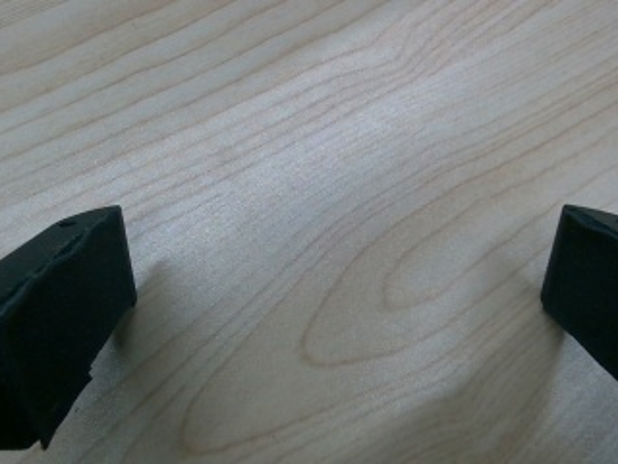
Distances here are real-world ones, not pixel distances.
### What's the spatial distance between the point at (240, 41) and the point at (423, 337)? Answer in a sentence.
The distance is about 11.6 cm.

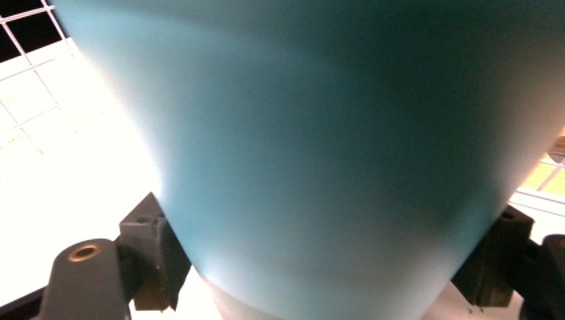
### What's the spatial distance between the point at (73, 227) and the point at (555, 230)? Answer in a sentence.
The distance is about 29.8 cm.

